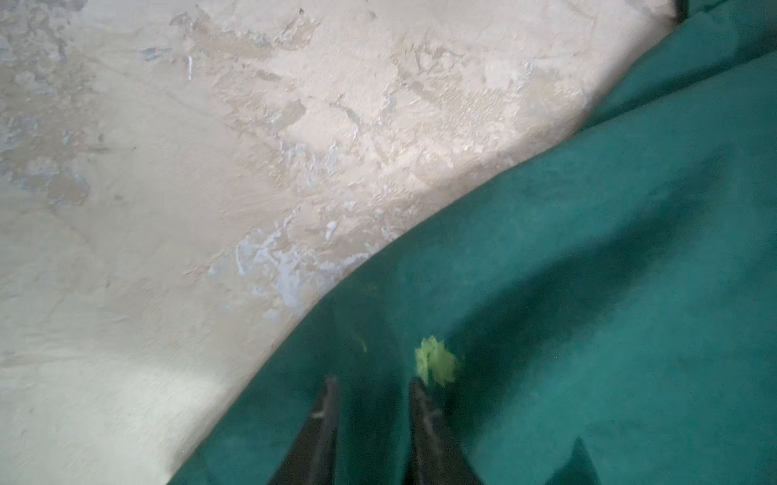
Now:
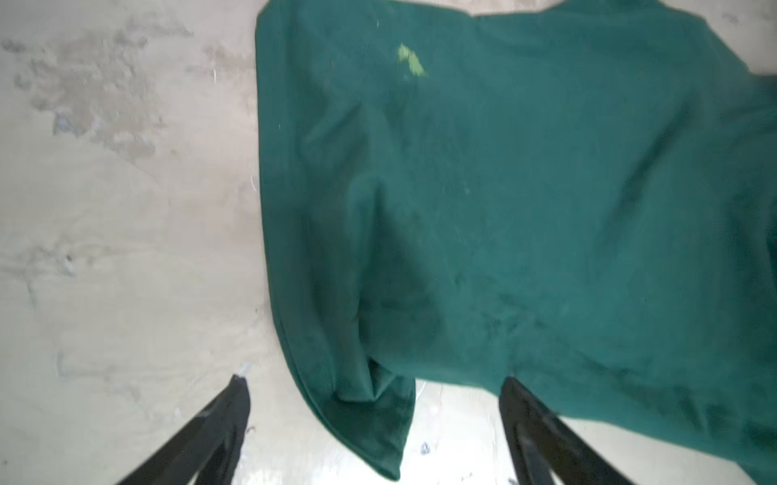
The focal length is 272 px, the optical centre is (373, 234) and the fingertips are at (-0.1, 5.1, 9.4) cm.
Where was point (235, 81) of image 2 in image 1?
[221, 78]
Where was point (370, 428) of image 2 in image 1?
out of view
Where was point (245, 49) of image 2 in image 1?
[242, 21]
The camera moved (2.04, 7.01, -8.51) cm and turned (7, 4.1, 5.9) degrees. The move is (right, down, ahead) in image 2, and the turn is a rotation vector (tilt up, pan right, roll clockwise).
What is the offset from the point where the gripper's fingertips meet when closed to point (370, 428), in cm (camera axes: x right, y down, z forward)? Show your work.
Same point in image 1: out of view, so can't triangulate
Depth by eye ≈ 15.6 cm
Right of the camera ≈ -0.1 cm
Down from the camera ≈ 10.4 cm
Offset = (right, down, depth) - fingertips = (-0.1, 10.4, 15.6) - (-0.1, 5.1, 9.4) = (0.0, 5.3, 6.2) cm
Between the fingers? no
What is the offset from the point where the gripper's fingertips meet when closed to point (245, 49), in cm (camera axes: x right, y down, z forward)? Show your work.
Same point in image 1: (242, 21)
Lens distortion: small
Without the rotation = (242, 21) rotated by (-7, -4.1, -5.9) degrees = (210, 78)
Parallax in x = 210 - 245 = -35 px
Pixels from centre = 210 - 373 = -163 px
Depth = (focal length * move right - pixels from centre * move ahead) / parallax = (272 * 2.04 - (-163) * (-8.51)) / (-35) = (554.88 - 1387.13) / (-35) = -832.25 / (-35) = 23.8 cm
Right of the camera ≈ -11.3 cm
Down from the camera ≈ -15.2 cm
Offset = (right, down, depth) - fingertips = (-11.3, -15.2, 23.8) - (-0.1, 5.1, 9.4) = (-11.2, -20.3, 14.4) cm
Between the fingers? no
